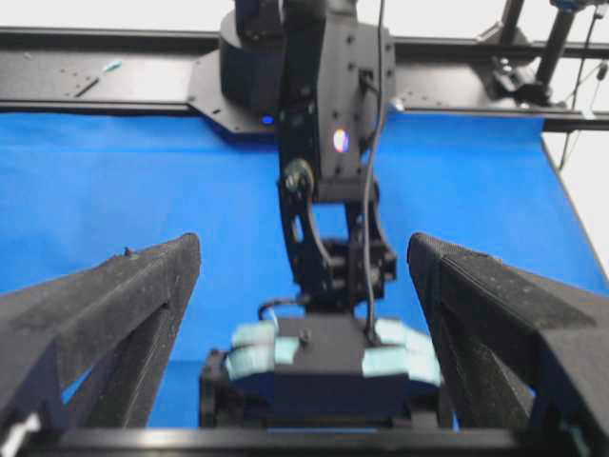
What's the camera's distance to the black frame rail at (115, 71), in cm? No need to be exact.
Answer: About 76 centimetres from the camera.
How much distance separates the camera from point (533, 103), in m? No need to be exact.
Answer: Maybe 0.75 metres.
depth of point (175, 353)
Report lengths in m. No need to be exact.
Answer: I'd estimate 0.48 metres.
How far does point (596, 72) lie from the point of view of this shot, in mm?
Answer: Roughly 810 millimetres from the viewpoint.
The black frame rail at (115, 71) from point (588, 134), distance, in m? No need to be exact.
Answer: Around 0.58 metres, point to point.
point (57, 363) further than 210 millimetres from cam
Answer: No
